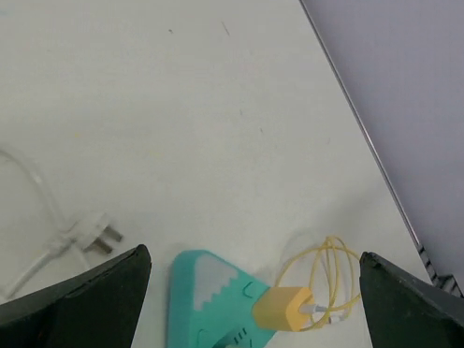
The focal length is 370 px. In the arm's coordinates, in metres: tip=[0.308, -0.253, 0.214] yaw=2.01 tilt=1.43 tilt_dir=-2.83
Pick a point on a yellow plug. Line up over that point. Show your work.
Yellow plug: pixel (288, 308)
Spot straight below the gripper: (95, 330)
Gap right in the picture ~ 0.133 m
Gap up in the picture ~ 0.027 m
Picture right, in the arm's axes = (cos(yaw), sin(yaw)) = (cos(2.01), sin(2.01)) = (-0.425, 0.905)
Picture up, in the arm's axes = (-sin(yaw), cos(yaw)) = (-0.905, -0.425)
Move = gap right * picture right + gap up * picture up = 0.133 * (-0.425, 0.905) + 0.027 * (-0.905, -0.425) = (-0.081, 0.109) m
Target = tip + move = (0.308, -0.253) + (-0.081, 0.109) = (0.227, -0.144) m
Length of the move = sqrt((-0.081)**2 + 0.109**2) = 0.136 m
Lined up to begin with (within 0.02 m)? 0.136 >= 0.02, so no
